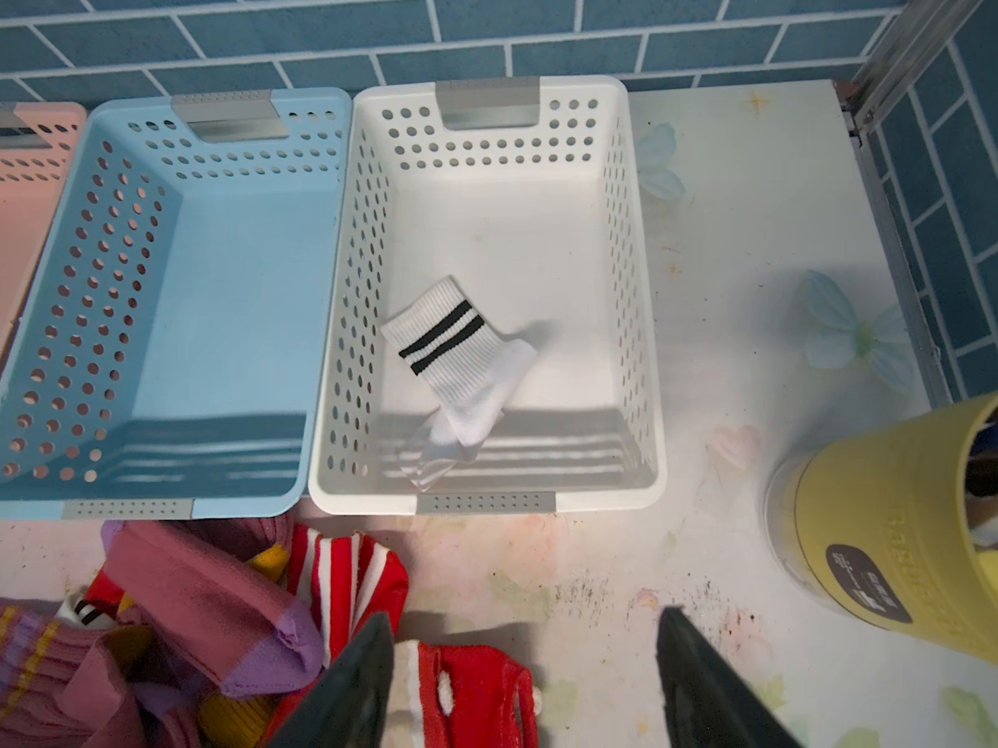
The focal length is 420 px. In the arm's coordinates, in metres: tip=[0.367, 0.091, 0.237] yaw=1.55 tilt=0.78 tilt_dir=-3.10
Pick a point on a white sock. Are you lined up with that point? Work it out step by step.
White sock: at (473, 367)
Where the gripper would land if lowered vertically: (532, 564)
Offset right in the image ≈ -0.045 m
Offset up in the image ≈ 0.134 m
Image right, in the arm's axes = (cos(yaw), sin(yaw)) = (cos(1.55), sin(1.55)) = (0.021, 1.000)
Image up, in the arm's axes = (-sin(yaw), cos(yaw)) = (-1.000, 0.021)
Move = offset right × image right + offset up × image up = -0.045 × (0.021, 1.000) + 0.134 × (-1.000, 0.021) = (-0.135, -0.042) m
Target = tip + move = (0.367, 0.091) + (-0.135, -0.042) = (0.232, 0.049) m
Length of the move = √((-0.135)² + (-0.042)²) = 0.141 m
Lined up (within 0.02 m)? 0.141 ≥ 0.02, so no
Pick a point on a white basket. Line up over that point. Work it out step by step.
White basket: at (498, 209)
Where the gripper would land if lowered vertically: (532, 564)
Offset right in the image ≈ -0.031 m
Offset up in the image ≈ 0.287 m
Image right, in the arm's axes = (cos(yaw), sin(yaw)) = (cos(1.55), sin(1.55)) = (0.021, 1.000)
Image up, in the arm's axes = (-sin(yaw), cos(yaw)) = (-1.000, 0.021)
Move = offset right × image right + offset up × image up = -0.031 × (0.021, 1.000) + 0.287 × (-1.000, 0.021) = (-0.288, -0.025) m
Target = tip + move = (0.367, 0.091) + (-0.288, -0.025) = (0.079, 0.066) m
Length of the move = √((-0.288)² + (-0.025)²) = 0.289 m
Lined up before the move (within 0.02 m)? 0.289 ≥ 0.02, so no
